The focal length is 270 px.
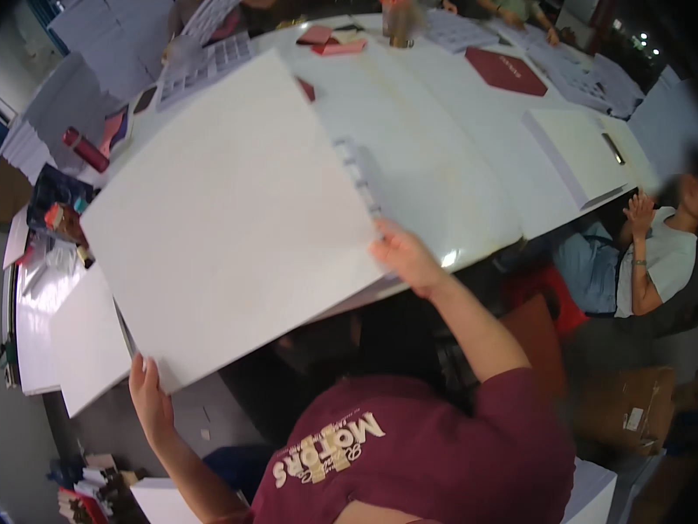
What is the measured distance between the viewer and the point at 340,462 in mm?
217

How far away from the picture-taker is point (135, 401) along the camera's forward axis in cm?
26.3

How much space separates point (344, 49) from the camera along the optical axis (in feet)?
2.45

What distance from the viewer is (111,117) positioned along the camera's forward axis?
718 millimetres

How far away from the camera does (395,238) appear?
0.35 metres

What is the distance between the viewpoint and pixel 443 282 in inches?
13.55

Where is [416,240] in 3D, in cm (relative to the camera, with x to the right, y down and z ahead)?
(9.0, -2.8, 35.0)

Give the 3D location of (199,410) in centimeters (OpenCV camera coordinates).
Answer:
(-76.1, 76.5, 106.7)

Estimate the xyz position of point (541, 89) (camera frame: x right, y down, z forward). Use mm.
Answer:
(771, -679, 688)

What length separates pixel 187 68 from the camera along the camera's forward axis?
0.76 metres

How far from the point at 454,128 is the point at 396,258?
518 millimetres

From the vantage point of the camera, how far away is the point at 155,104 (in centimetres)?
72.7

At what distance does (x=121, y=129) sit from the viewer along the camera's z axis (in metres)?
0.71
